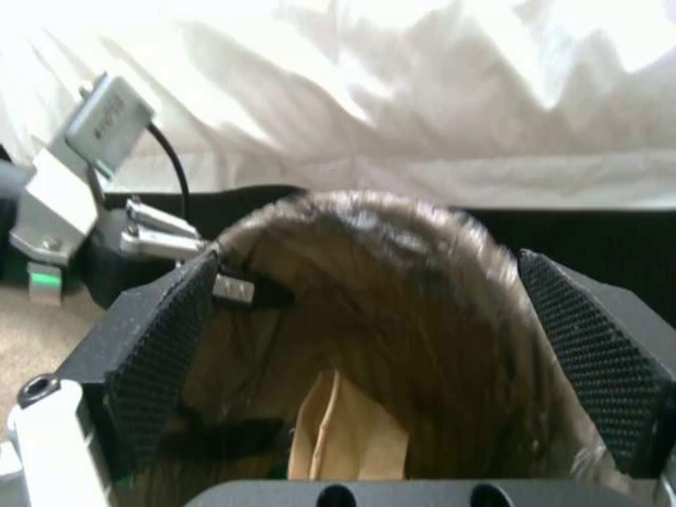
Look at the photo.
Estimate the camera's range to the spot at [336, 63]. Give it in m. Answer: Its depth is about 0.309 m.
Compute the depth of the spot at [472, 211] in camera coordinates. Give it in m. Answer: The camera is 0.333 m from the spot at [472, 211].
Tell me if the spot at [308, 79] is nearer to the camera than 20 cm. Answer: nope
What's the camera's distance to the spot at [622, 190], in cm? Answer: Estimated at 27.7 cm.
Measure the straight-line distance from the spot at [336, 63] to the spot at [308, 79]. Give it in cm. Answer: Roughly 3.1 cm in a straight line.
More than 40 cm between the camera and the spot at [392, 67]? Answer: nope
